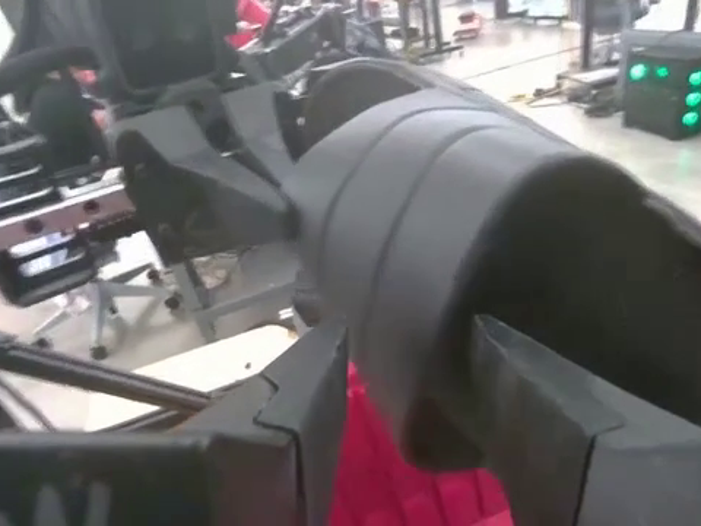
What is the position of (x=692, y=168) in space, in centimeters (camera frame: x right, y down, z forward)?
(207.7, -57.1, 278.7)

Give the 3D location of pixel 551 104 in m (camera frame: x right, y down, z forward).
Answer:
(1.817, -1.432, 4.223)

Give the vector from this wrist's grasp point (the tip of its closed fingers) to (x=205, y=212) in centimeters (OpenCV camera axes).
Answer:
(-6.7, -3.7, 6.7)

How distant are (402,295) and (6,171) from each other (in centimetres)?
14.9

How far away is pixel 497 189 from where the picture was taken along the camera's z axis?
97 mm

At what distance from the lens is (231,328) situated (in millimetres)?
1987

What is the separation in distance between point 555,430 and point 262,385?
43mm

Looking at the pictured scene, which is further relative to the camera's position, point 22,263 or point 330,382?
point 22,263

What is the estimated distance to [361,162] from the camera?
12.6cm

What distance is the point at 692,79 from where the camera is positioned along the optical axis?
297.1cm

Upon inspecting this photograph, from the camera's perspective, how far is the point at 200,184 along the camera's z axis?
0.539ft

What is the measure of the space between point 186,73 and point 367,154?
10.7cm

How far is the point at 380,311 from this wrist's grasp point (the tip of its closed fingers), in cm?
1.1

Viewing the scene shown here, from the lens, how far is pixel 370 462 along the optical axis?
0.310 m

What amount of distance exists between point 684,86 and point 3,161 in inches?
150.06

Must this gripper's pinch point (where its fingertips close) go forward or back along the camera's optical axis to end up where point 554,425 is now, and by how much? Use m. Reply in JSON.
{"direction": "back", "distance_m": 0.043}

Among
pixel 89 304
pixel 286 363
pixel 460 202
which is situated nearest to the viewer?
pixel 286 363

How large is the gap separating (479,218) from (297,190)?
0.065 meters

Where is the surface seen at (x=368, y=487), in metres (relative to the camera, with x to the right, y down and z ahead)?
(0.013, 0.150, 0.318)

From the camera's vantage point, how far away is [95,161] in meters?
0.180

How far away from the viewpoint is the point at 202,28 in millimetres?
191

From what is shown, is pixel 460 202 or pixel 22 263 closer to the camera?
pixel 460 202

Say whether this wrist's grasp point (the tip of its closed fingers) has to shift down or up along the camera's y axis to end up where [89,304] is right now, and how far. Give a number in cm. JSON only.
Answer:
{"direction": "down", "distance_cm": 17.8}

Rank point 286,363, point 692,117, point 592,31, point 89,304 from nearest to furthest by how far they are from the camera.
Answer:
point 286,363 < point 89,304 < point 692,117 < point 592,31

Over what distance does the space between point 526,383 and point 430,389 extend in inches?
1.37

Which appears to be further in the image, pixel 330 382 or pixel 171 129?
pixel 171 129

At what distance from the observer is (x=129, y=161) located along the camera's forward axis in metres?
0.170
